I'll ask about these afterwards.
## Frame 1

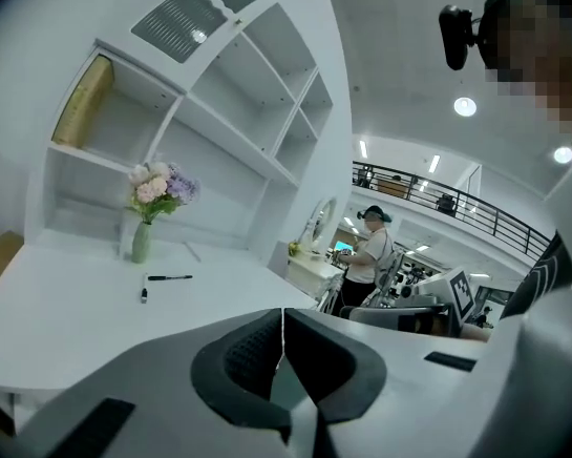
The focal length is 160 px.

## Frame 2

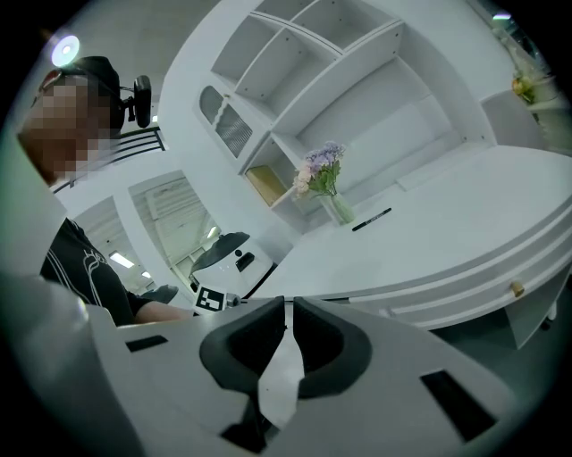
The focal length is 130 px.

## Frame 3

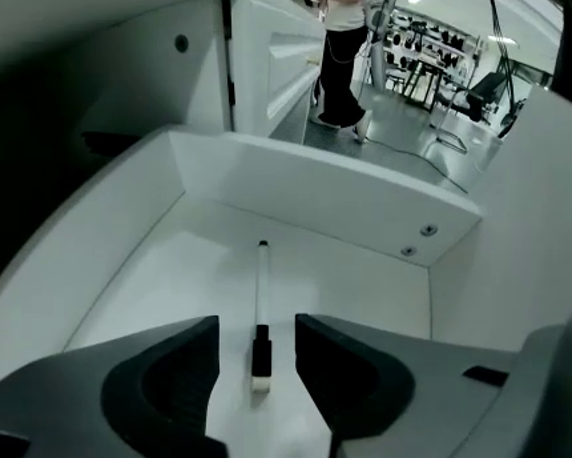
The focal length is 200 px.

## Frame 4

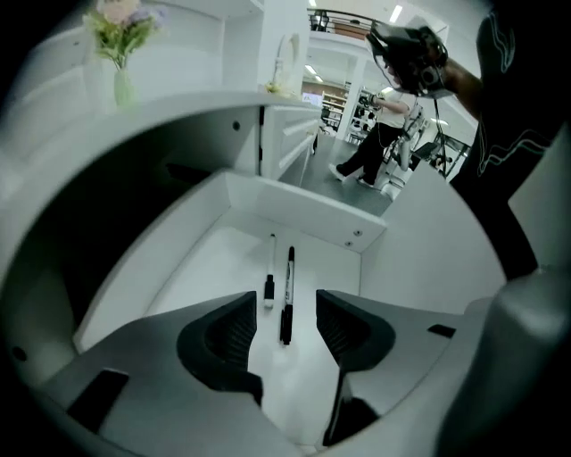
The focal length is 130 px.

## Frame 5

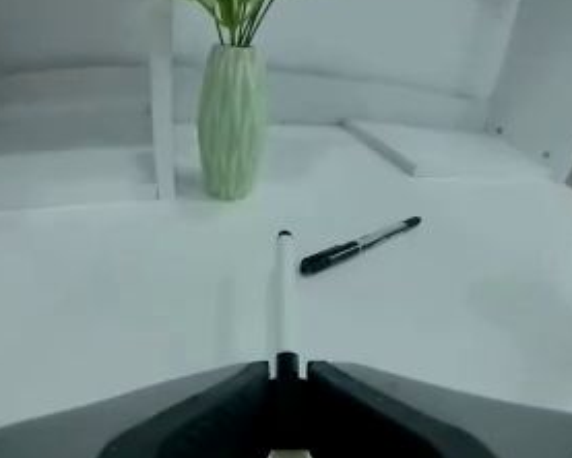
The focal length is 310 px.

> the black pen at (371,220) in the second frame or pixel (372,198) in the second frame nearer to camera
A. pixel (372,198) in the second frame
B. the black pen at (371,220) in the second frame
B.
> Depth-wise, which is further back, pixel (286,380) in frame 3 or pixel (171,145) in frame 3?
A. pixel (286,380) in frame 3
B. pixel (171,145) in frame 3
B.
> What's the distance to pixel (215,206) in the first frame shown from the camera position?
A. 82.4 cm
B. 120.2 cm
A.
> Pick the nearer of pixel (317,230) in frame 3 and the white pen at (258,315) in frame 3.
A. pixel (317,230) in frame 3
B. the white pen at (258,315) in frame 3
B.
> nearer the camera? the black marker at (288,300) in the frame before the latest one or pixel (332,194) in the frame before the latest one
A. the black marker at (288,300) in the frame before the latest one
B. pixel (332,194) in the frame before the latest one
A.
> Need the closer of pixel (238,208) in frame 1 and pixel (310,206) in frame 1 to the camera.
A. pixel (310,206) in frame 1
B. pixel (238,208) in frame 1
B.
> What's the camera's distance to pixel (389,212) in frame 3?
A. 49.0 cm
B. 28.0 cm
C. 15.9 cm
C.
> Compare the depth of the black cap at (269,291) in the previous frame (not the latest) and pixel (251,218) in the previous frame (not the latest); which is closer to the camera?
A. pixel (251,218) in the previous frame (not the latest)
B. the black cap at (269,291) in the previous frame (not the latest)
B.
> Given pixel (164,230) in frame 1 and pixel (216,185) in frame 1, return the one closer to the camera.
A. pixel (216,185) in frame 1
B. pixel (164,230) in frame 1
B.
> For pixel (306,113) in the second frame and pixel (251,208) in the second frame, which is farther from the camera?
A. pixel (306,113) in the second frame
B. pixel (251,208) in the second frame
B.
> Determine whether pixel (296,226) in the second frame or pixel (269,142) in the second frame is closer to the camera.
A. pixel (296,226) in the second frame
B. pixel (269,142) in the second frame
B.
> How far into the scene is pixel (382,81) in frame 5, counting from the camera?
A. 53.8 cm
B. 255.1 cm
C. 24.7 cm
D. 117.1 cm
A.
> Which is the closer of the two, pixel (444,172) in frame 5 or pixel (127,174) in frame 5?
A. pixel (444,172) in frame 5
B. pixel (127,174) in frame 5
B.
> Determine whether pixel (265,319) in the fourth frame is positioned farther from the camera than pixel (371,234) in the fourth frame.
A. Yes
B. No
B.
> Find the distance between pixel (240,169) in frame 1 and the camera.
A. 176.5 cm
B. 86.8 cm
B.
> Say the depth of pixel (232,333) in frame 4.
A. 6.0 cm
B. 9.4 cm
A.
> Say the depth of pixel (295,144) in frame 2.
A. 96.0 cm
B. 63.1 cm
B.
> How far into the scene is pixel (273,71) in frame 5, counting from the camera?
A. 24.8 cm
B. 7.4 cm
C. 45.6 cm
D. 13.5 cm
C.
